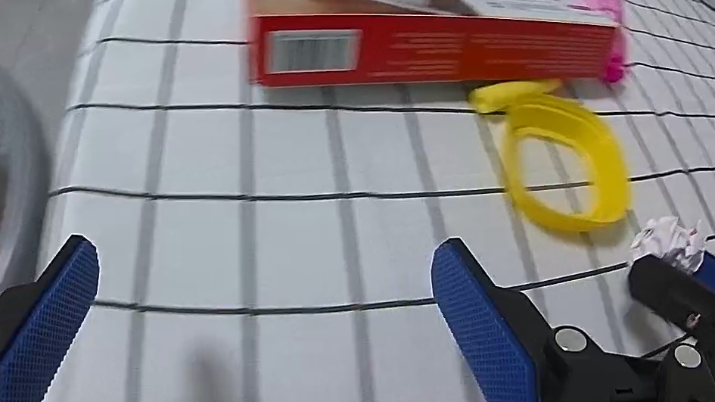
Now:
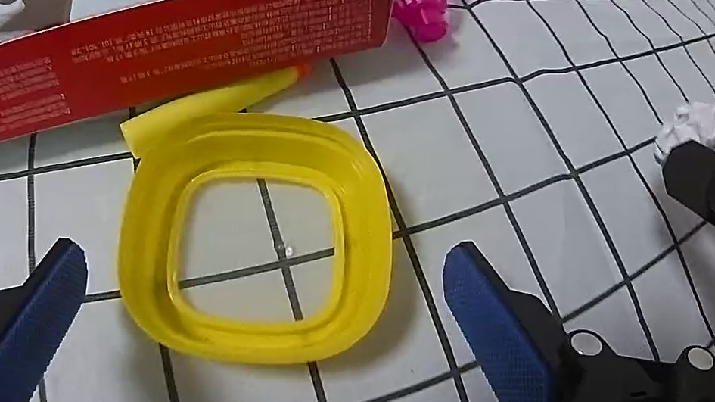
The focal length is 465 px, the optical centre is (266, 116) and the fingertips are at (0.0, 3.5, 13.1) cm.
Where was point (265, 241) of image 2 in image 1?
[558, 172]
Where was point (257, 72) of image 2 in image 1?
[544, 76]
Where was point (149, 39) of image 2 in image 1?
[510, 40]
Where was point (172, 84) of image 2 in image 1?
[506, 71]
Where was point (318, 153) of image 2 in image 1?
[581, 127]
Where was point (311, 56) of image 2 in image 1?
[570, 73]
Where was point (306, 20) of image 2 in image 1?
[576, 51]
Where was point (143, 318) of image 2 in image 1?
[520, 199]
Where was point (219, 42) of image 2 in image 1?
[539, 53]
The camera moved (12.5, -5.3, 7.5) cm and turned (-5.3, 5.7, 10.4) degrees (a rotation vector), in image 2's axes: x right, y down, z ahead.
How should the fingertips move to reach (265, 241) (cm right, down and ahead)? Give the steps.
Same point in image 1: (558, 172)
Lens distortion: too large to triangulate
Estimated depth: about 13.5 cm
Right of the camera = (x - centre x) * depth / focal length = (265 - 266) * 13.5 / 465 = 0.0 cm
Down from the camera = (y - centre y) * depth / focal length = (241 - 116) * 13.5 / 465 = 3.6 cm
From the fingertips = (right, down, depth) - fingertips = (0.0, 3.6, 13.5) - (0.0, 3.5, 13.1) = (0.0, 0.1, 0.4) cm
Between the fingers? yes
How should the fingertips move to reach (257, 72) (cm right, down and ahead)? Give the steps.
Same point in image 1: (544, 76)
Lens distortion: too large to triangulate
Estimated depth: about 15.4 cm
Right of the camera = (x - centre x) * depth / focal length = (257 - 266) * 15.4 / 465 = -0.3 cm
Down from the camera = (y - centre y) * depth / focal length = (72 - 116) * 15.4 / 465 = -1.5 cm
From the fingertips = (right, down, depth) - fingertips = (-0.3, -1.5, 15.4) - (0.0, 3.5, 13.1) = (-0.3, -5.0, 2.3) cm
Between the fingers? no
